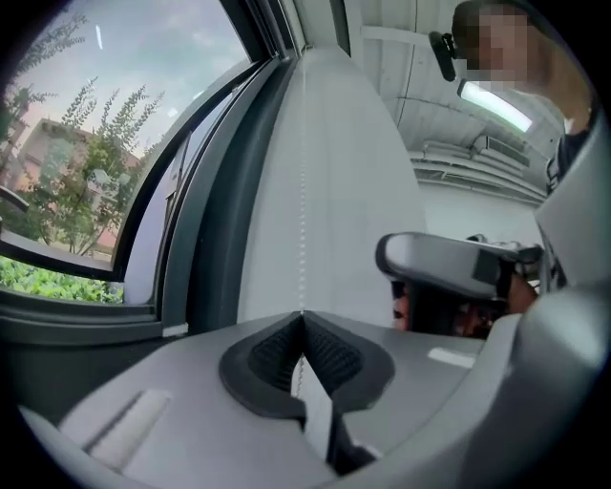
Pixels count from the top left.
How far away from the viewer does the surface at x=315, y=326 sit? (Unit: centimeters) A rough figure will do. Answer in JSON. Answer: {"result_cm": 9}
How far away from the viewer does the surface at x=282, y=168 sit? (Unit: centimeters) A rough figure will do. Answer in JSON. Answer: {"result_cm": 21}
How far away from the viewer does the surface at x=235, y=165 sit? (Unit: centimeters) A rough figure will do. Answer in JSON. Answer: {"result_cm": 18}
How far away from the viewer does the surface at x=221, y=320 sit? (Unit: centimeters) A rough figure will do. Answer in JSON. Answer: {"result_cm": 14}
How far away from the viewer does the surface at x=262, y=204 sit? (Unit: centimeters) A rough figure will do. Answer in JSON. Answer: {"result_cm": 20}
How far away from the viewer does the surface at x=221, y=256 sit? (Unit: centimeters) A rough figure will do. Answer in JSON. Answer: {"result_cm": 15}
